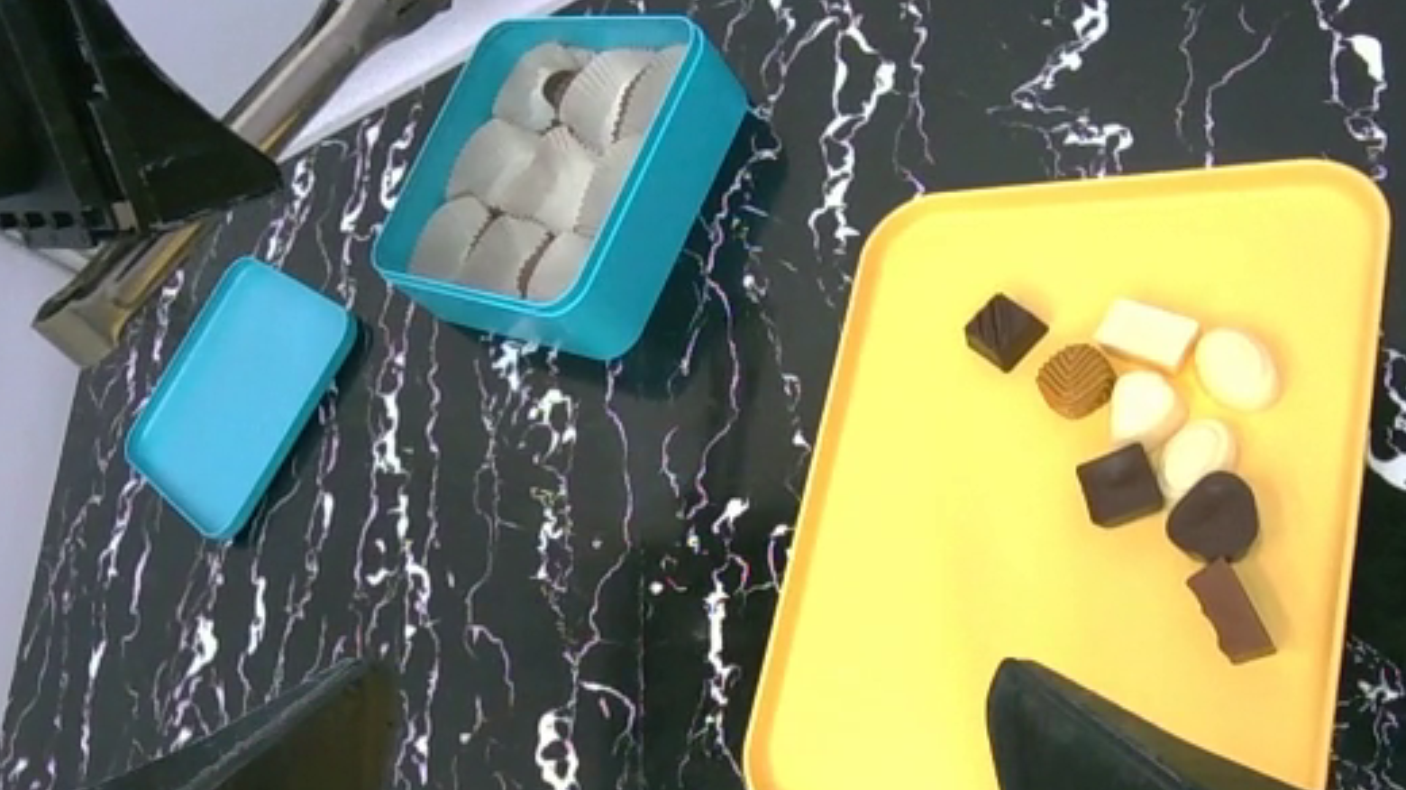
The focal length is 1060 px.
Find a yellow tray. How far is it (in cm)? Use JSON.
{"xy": [958, 647], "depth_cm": 44.3}
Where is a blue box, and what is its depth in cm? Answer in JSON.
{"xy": [661, 228], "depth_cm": 58.2}
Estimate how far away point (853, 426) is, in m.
0.503
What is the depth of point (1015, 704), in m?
0.136
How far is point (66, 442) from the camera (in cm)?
90.0
